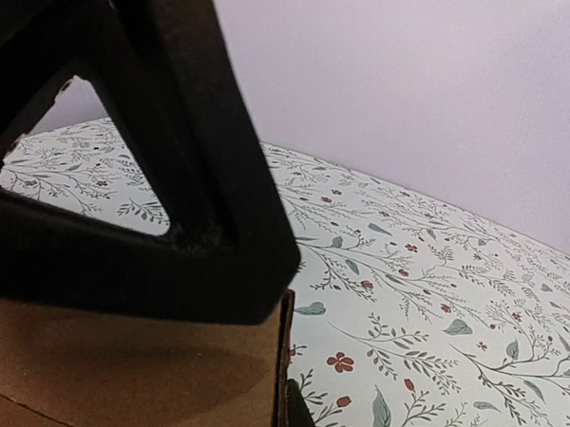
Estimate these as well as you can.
Which way should I jog the tool to line it up with the cardboard at pixel (93, 396), left or right?
=> left
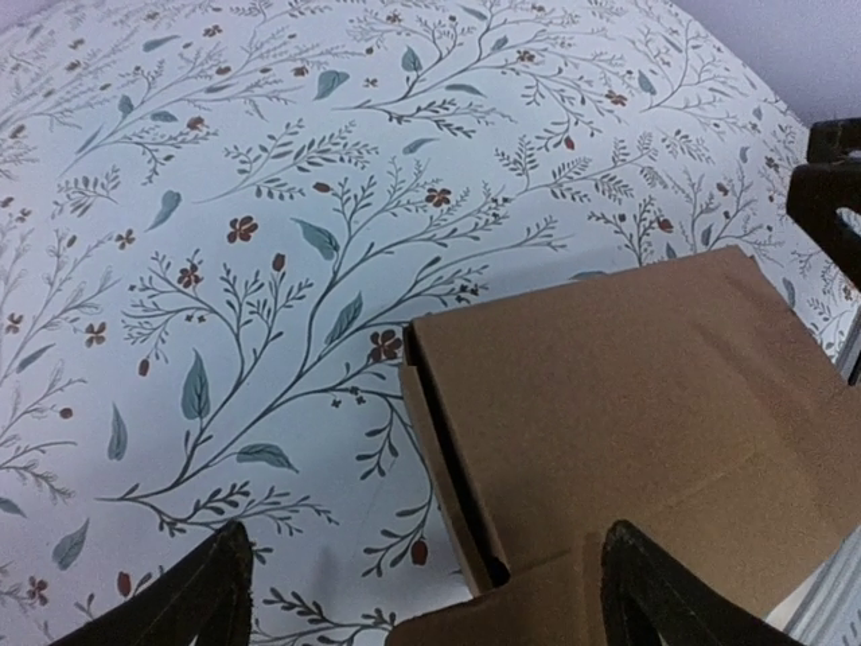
Which way should I jog the tool to line it up with the cardboard at pixel (662, 396), left or right?
=> right
